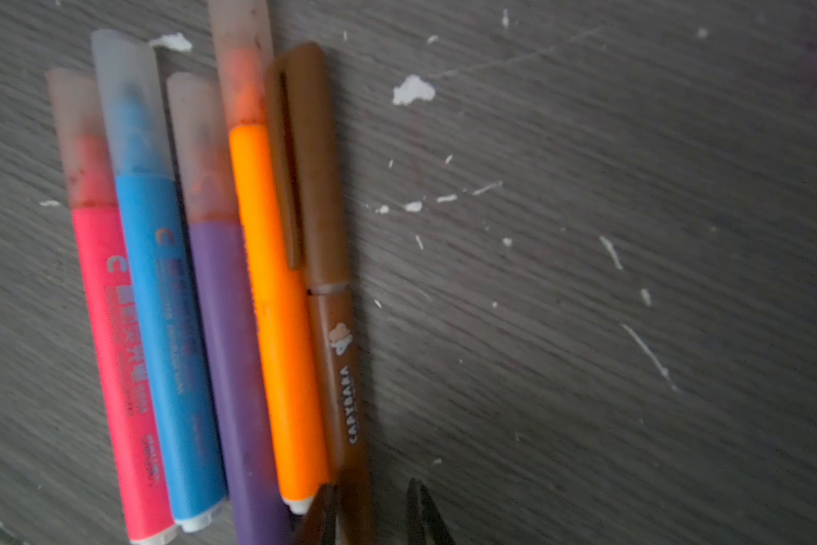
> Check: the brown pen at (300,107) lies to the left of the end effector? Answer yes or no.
yes
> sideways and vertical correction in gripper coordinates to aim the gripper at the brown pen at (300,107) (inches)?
0.7 in to the left, 3.4 in up
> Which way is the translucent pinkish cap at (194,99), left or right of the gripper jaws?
left
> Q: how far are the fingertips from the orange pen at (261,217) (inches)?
3.0 in
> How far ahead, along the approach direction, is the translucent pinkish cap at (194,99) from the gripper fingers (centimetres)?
4.4 cm
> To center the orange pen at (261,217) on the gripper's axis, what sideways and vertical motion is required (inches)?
1.1 in to the left, 2.5 in up
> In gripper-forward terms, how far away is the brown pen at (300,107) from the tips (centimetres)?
3.7 cm
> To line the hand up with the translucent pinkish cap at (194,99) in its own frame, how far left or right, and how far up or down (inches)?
1.8 in to the left, 3.5 in up
